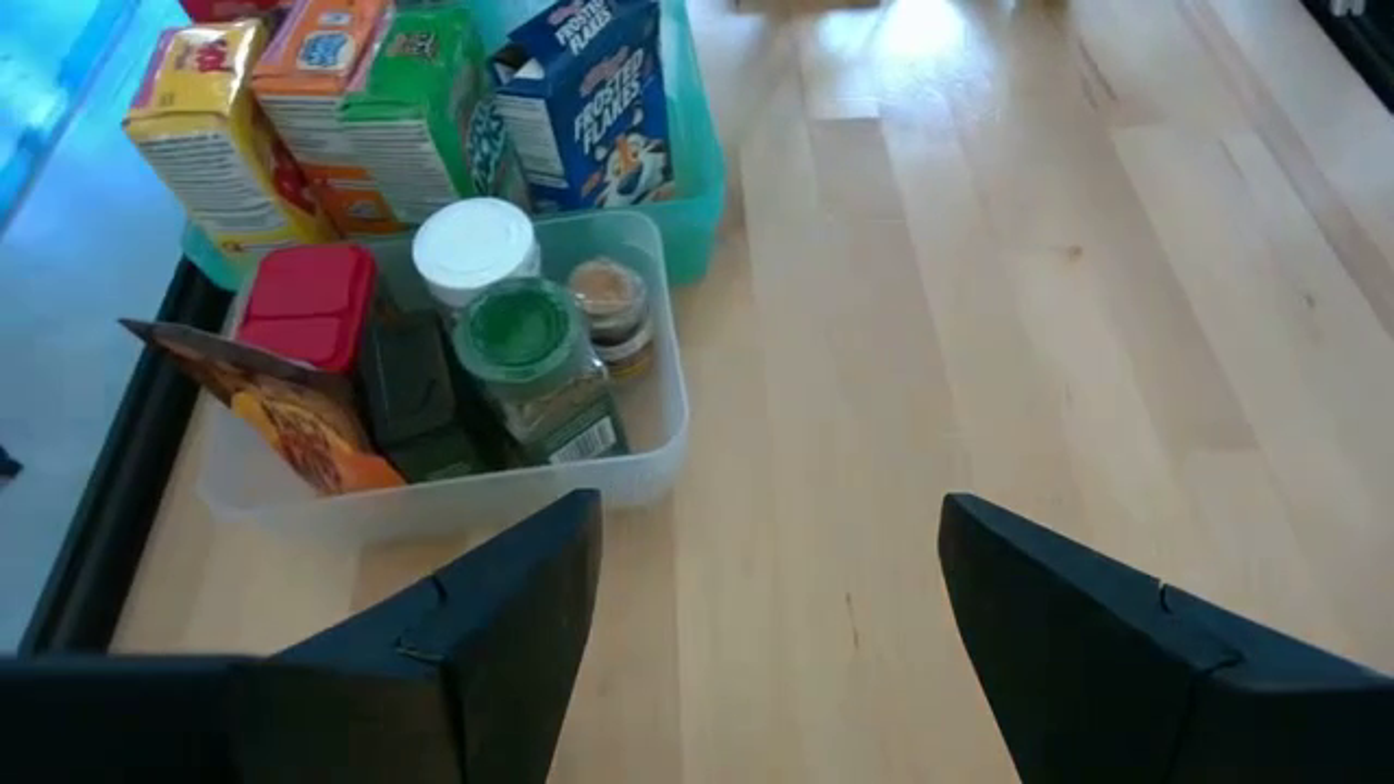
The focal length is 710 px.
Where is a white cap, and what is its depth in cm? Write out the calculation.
Location: (475, 249)
Opposite edges: (418, 272), (530, 223)
Apparent size = √((530 - 418)² + (272 - 223)²) = 122 px
Physical size ≈ 4.4 cm
Distance = focal length × physical size / apparent size = 710 × 4.4 / 122 = 25.6 cm
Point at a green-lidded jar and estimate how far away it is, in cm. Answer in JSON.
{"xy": [519, 336], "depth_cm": 23.9}
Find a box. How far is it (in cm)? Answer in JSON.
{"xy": [578, 68], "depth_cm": 29.2}
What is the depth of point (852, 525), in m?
0.318
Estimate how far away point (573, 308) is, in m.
0.245
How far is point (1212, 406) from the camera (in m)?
0.346
